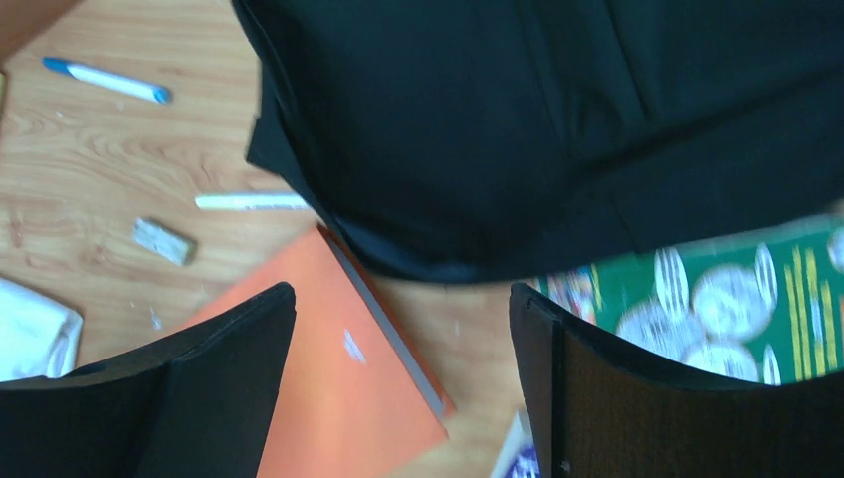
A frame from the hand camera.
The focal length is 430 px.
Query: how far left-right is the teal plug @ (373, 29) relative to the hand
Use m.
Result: not in view
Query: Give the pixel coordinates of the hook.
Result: not in view
